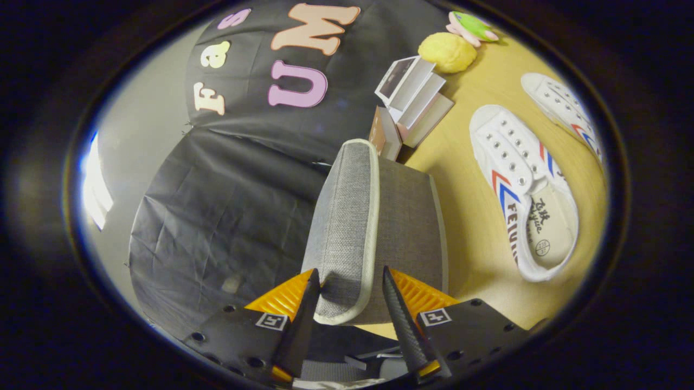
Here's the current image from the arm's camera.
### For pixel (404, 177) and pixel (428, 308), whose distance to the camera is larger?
pixel (404, 177)

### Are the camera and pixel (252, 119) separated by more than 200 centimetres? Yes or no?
no

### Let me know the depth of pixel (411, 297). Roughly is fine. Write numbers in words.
nine centimetres

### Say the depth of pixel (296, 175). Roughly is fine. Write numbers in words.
ninety-eight centimetres

